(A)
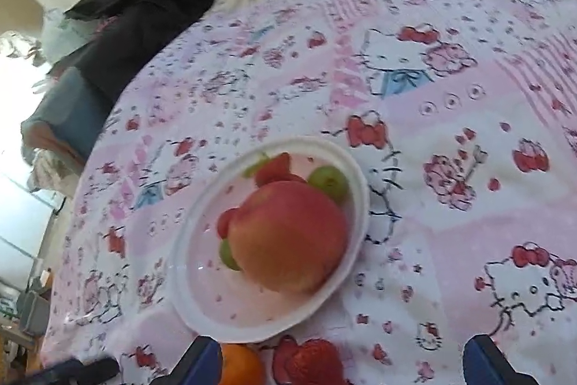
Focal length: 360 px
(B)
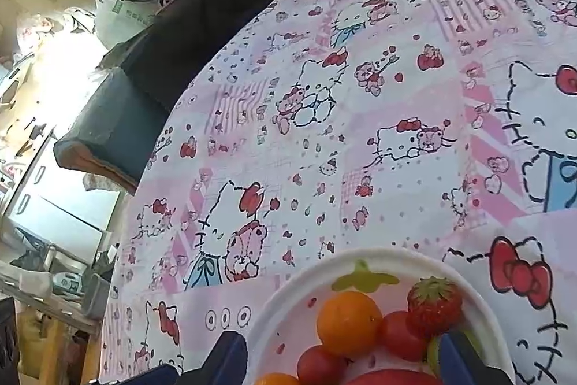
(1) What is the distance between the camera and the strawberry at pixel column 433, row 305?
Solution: 7.4 inches.
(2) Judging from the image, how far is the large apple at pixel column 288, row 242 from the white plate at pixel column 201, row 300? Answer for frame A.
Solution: 4.9 inches.
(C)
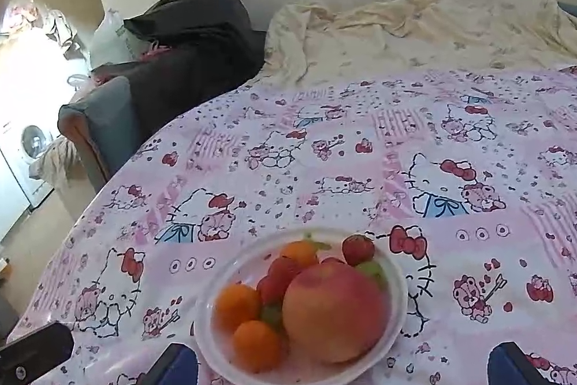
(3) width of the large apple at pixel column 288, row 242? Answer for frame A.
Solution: 3.1 inches.
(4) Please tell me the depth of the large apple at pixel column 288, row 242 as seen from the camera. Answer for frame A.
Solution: 9.0 inches.
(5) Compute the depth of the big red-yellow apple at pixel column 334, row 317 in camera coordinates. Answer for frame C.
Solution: 10.0 inches.
